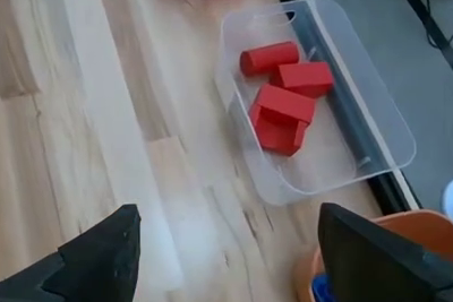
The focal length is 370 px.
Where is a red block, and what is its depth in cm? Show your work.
Location: (304, 78)
Edges: (270, 80), (333, 80)
Size in pixels = 333 − 270 = 63 px
Physical size ≈ 7.0 cm
Distance = focal length × physical size ÷ size in pixels = 370 × 7.0 ÷ 63 = 41.1 cm
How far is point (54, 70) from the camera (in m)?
0.402
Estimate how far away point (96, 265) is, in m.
0.072
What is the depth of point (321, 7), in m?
0.392
